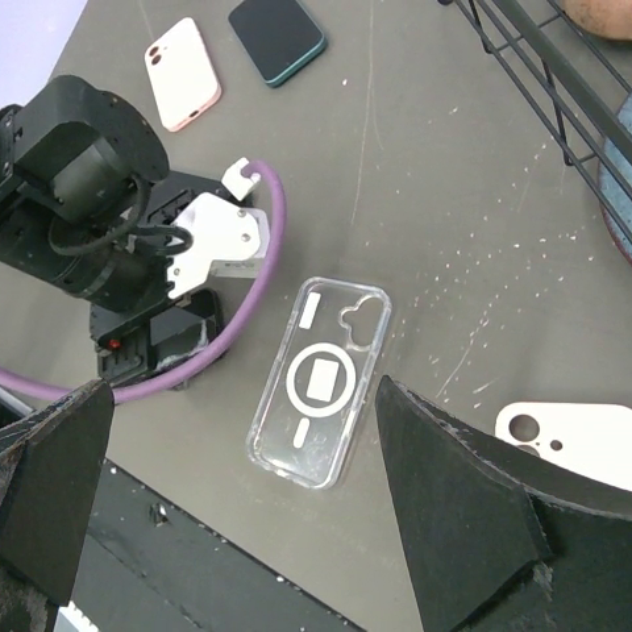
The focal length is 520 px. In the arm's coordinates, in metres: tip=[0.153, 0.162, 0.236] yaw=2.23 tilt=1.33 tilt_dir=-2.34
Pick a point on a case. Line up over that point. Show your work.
Case: at (319, 381)
Where the gripper would land: (427, 475)
Offset right in the image ≈ -0.071 m
Offset up in the image ≈ 0.074 m
Image right, in the arm's axes = (cos(yaw), sin(yaw)) = (cos(2.23), sin(2.23)) = (-0.612, 0.790)
Image up, in the arm's axes = (-sin(yaw), cos(yaw)) = (-0.790, -0.612)
Move = offset right * image right + offset up * image up = -0.071 * (-0.612, 0.790) + 0.074 * (-0.790, -0.612) = (-0.015, -0.101) m
Goal = tip + move = (0.153, 0.162) + (-0.015, -0.101) = (0.138, 0.061) m
Length of the move = sqrt((-0.015)^2 + (-0.101)^2) = 0.102 m
Lined up already (within 0.02 m)? 0.102 >= 0.02, so no
